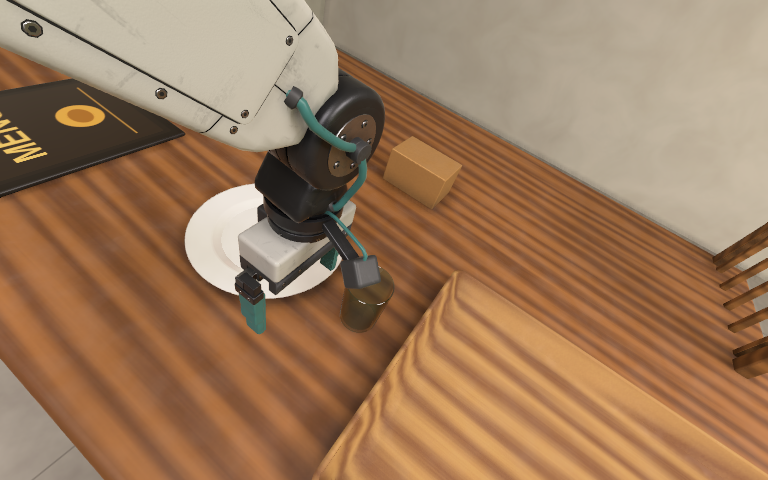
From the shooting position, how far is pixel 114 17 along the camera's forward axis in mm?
97

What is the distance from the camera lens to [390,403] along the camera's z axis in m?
0.47

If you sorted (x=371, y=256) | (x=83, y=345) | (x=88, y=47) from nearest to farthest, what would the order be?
(x=88, y=47)
(x=371, y=256)
(x=83, y=345)

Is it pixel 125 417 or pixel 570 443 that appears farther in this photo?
pixel 570 443

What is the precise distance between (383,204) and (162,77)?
0.66m

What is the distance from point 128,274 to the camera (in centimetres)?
51.4

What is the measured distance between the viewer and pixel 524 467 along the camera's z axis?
1.527ft

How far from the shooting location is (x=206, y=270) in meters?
0.53

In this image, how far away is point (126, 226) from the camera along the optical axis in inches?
22.37

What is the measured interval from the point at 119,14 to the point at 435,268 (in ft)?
2.05

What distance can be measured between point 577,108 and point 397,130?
7.409 feet

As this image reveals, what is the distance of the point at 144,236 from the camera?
0.56 m

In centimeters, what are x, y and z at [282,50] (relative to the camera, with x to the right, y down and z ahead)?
(-4.5, -8.4, 14.7)

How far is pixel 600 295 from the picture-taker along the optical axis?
752mm

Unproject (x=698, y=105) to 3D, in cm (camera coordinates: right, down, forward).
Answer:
(209.8, -89.7, 220.4)

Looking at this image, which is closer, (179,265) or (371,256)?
(371,256)

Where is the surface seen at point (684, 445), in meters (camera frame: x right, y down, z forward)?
(0.487, 0.333, 0.535)

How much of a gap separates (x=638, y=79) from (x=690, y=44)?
0.29m

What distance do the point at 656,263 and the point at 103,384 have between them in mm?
1194

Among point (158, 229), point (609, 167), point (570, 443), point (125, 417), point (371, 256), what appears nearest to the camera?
point (371, 256)

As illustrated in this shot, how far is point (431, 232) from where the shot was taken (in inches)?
29.54

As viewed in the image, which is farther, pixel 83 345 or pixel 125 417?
pixel 83 345
